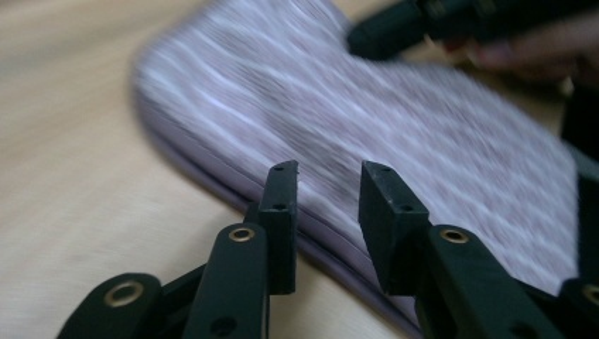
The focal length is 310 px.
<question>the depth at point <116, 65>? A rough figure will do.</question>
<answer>15 cm</answer>
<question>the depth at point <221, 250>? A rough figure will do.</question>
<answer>6 cm</answer>
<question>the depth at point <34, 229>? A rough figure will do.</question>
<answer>10 cm</answer>
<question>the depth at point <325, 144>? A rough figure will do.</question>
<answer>13 cm</answer>
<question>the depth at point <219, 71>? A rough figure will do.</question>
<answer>14 cm</answer>
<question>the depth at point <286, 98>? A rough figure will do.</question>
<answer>14 cm</answer>
